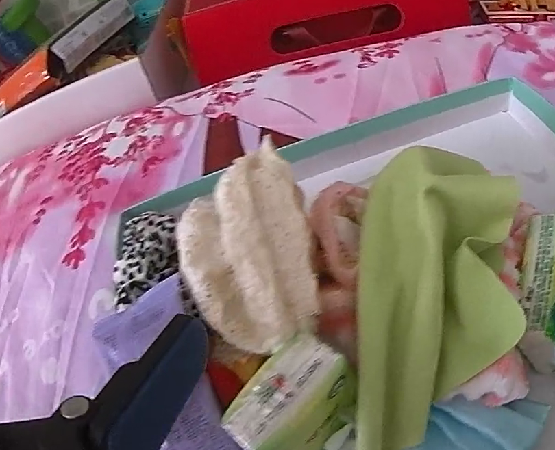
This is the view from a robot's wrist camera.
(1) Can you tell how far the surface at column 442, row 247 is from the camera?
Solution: Maybe 14.7 centimeters.
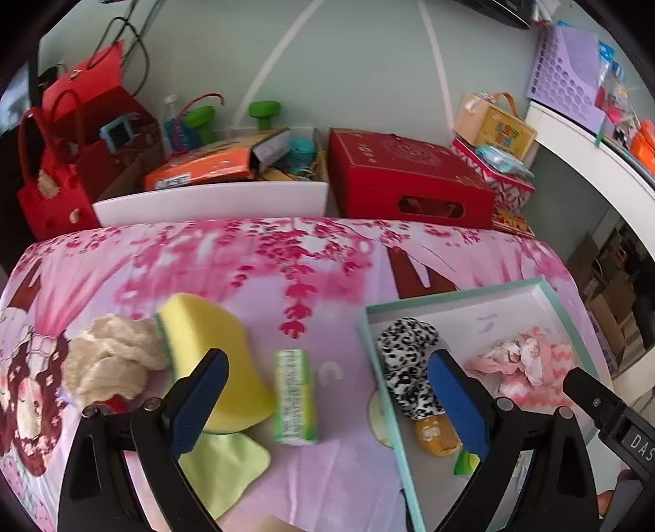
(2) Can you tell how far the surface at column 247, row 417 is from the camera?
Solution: Maybe 13.7 centimeters.
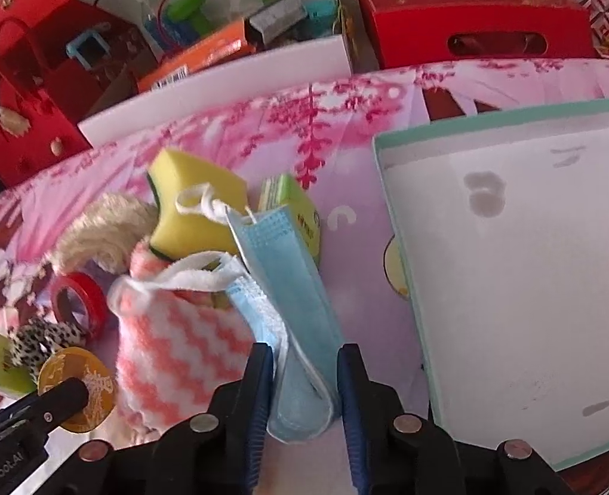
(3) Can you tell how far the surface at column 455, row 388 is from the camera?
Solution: Maybe 16.5 centimeters.
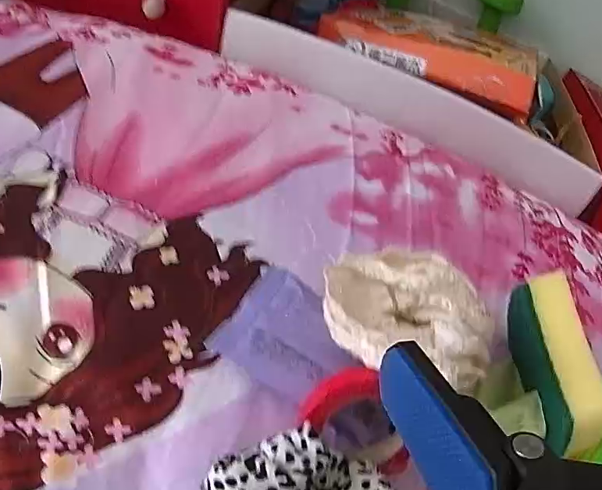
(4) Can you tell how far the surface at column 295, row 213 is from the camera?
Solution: Maybe 30.6 centimeters.
